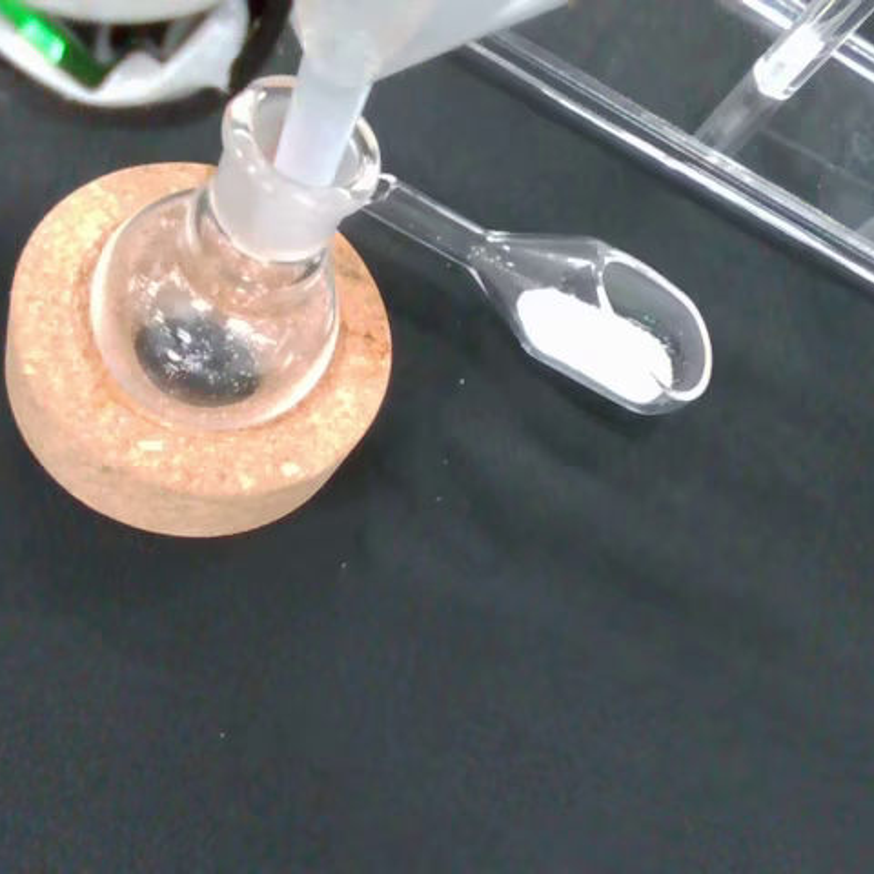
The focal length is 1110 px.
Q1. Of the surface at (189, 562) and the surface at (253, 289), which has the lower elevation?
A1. The surface at (189, 562).

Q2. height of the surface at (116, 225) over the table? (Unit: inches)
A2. 1.2 inches.

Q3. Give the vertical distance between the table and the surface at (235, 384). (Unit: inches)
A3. 1.2 inches.

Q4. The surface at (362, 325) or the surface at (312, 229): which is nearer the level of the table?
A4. The surface at (362, 325).

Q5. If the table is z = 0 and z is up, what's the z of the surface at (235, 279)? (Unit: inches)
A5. 2.3 inches.

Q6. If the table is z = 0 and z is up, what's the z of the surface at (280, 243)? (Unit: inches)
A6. 3.0 inches.

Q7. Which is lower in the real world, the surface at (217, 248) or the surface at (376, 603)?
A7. The surface at (376, 603).

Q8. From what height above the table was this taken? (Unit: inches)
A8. 9.3 inches.

